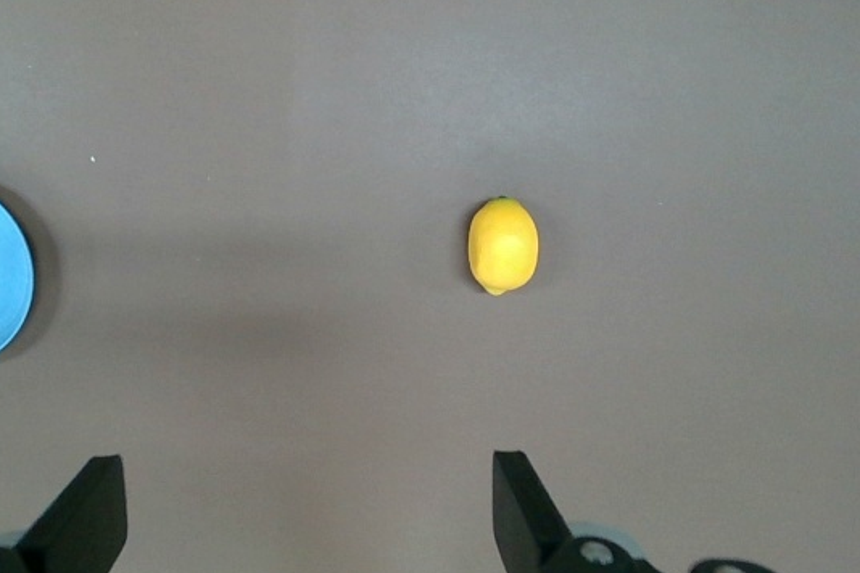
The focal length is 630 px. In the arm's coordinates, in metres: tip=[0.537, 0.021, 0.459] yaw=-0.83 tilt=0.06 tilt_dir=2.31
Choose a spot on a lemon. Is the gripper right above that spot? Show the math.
Lemon: pixel (501, 234)
Going straight down, the gripper lands at: (362, 244)
Error right in the image ≈ 0.127 m
Error up in the image ≈ 0.014 m
Image right, in the arm's axes = (cos(yaw), sin(yaw)) = (cos(-0.83), sin(-0.83)) = (0.675, -0.738)
Image up, in the arm's axes = (-sin(yaw), cos(yaw)) = (0.738, 0.675)
Move = error right * image right + error up * image up = 0.127 * (0.675, -0.738) + 0.014 * (0.738, 0.675) = (0.096, -0.084) m
New position = tip + move = (0.537, 0.021) + (0.096, -0.084) = (0.633, -0.063) m
Distance to move = sqrt(0.096^2 + (-0.084)^2) = 0.128 m
Lined up (within 0.02 m)? 0.128 >= 0.02, so no
